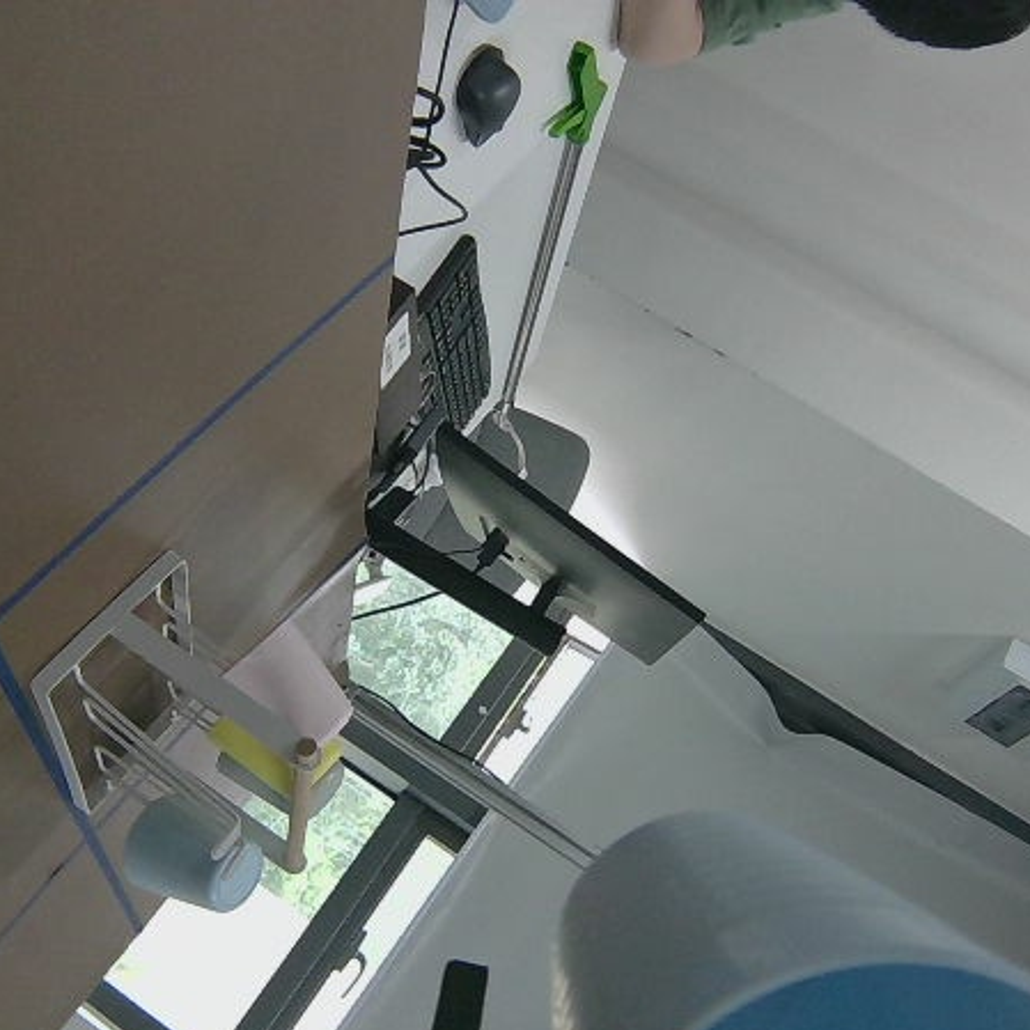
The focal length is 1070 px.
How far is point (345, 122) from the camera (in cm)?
62.6
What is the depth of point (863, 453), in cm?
231.7
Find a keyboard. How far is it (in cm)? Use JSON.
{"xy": [453, 310], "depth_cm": 125.7}
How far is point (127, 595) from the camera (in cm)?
71.7
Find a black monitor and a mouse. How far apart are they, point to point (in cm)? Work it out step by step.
Black monitor: at (586, 574), depth ≈ 112.0 cm
Mouse: at (487, 90), depth ≈ 97.9 cm
Difference across the image ≈ 45.8 cm
Depth difference = 112.0 − 97.9 = 14.1 cm
Total distance = √(difference across the image² + depth difference²) = √(45.8² + 14.1²) = 47.9 cm
